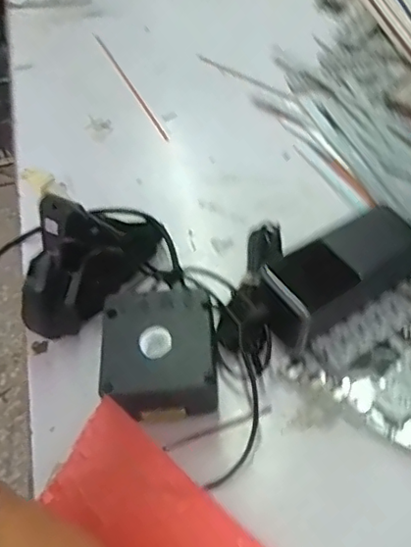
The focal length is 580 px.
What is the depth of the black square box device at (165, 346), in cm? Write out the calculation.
Edge pixels: (143, 292), (143, 419)
Physical size ≈ 8.8 cm
Apparent size = 419 - 292 = 127 px
Depth = focal length · physical size / apparent size = 580 · 8.8 / 127 = 40.2 cm
